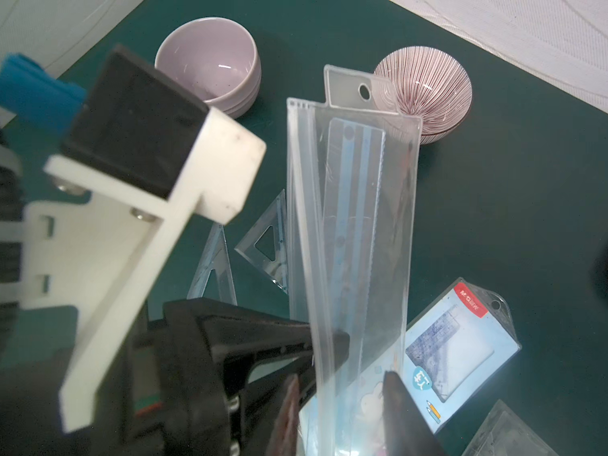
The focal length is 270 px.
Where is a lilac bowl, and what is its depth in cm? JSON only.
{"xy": [208, 52], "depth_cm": 33.5}
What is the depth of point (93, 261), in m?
0.09
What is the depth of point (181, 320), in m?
0.09
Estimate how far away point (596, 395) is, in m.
0.27
